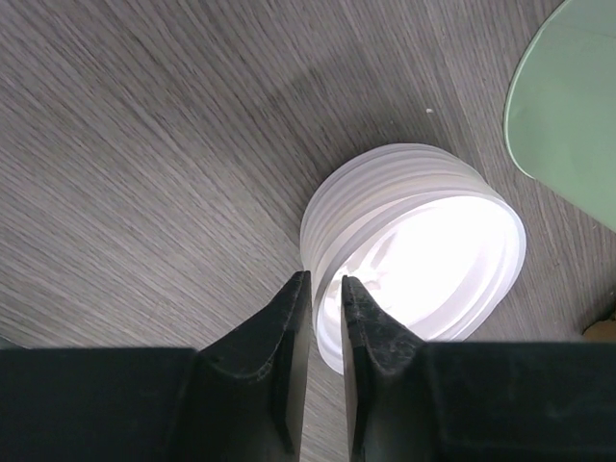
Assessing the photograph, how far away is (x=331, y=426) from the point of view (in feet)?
1.026

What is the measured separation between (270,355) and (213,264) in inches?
5.14

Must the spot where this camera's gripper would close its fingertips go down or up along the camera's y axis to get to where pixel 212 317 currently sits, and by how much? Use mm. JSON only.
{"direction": "down", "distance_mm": 26}

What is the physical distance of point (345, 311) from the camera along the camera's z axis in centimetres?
10.7

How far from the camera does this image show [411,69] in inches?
6.80

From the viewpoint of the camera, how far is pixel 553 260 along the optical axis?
27.6 cm

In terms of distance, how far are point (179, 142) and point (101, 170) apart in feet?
0.102

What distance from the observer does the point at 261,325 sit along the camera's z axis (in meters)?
0.095

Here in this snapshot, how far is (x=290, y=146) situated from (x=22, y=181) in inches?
3.97

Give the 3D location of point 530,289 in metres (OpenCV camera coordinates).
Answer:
(0.159, 0.042, 0.286)

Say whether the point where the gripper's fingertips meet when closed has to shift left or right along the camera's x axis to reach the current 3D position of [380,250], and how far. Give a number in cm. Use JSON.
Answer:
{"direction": "right", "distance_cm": 2.2}

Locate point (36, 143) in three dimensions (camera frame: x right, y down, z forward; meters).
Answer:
(-0.096, -0.031, 0.152)

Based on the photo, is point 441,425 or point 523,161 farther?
point 523,161

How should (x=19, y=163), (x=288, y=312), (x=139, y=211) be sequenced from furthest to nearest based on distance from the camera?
1. (x=139, y=211)
2. (x=19, y=163)
3. (x=288, y=312)

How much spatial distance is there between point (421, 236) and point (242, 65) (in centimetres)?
9.4

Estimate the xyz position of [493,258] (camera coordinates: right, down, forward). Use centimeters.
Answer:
(7.9, 1.2, 17.3)

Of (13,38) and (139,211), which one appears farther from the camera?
(139,211)

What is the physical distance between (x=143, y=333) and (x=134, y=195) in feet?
0.257

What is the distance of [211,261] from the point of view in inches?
7.85

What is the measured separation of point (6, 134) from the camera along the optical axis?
14.8cm

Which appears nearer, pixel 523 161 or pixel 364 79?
pixel 364 79

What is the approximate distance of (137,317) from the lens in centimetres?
20.6

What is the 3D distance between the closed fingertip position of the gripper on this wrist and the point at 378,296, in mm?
34

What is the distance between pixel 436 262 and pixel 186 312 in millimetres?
125

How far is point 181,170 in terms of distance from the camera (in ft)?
0.562

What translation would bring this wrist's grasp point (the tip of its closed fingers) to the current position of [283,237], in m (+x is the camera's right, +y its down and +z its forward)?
(-0.018, -0.016, 0.054)

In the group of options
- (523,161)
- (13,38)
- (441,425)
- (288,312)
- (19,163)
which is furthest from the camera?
(523,161)
